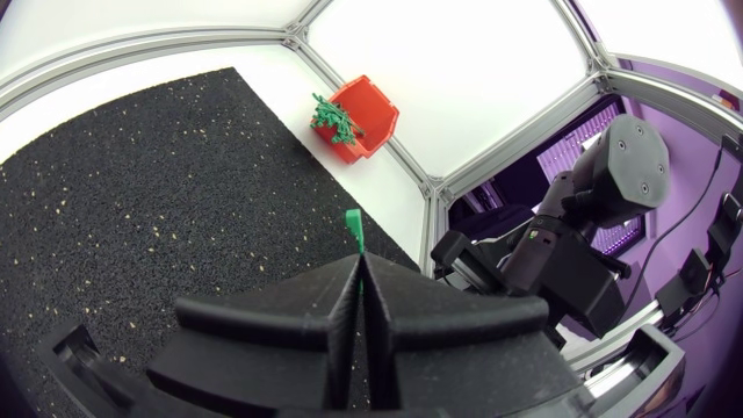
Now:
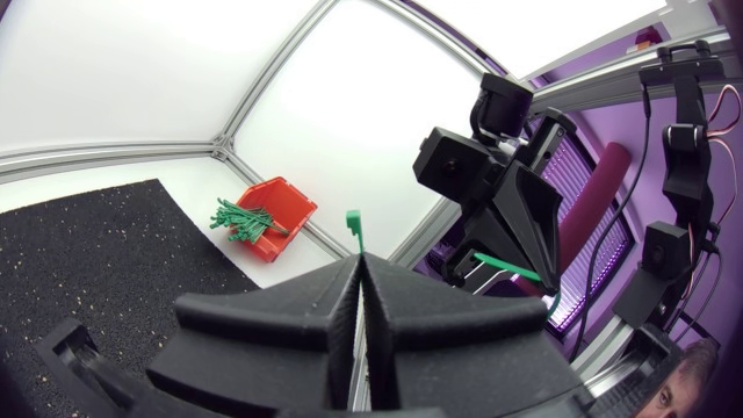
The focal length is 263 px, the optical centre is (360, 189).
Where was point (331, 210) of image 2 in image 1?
[411, 118]
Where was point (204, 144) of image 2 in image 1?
[276, 31]
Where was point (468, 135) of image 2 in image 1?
[550, 81]
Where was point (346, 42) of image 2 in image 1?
out of view
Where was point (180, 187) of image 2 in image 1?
[257, 77]
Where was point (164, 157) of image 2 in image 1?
[236, 43]
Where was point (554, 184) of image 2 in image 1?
hidden
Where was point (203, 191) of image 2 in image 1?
[279, 82]
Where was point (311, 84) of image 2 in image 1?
out of view
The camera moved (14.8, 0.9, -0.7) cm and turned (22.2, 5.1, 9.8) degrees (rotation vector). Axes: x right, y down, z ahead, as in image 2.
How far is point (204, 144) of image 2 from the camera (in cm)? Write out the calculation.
Same point in image 1: (276, 31)
Lens distortion: too large to triangulate
Depth ≈ 73.8 cm
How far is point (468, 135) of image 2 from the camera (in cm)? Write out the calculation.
Same point in image 1: (550, 81)
Lens distortion: too large to triangulate
Depth ≈ 75.8 cm
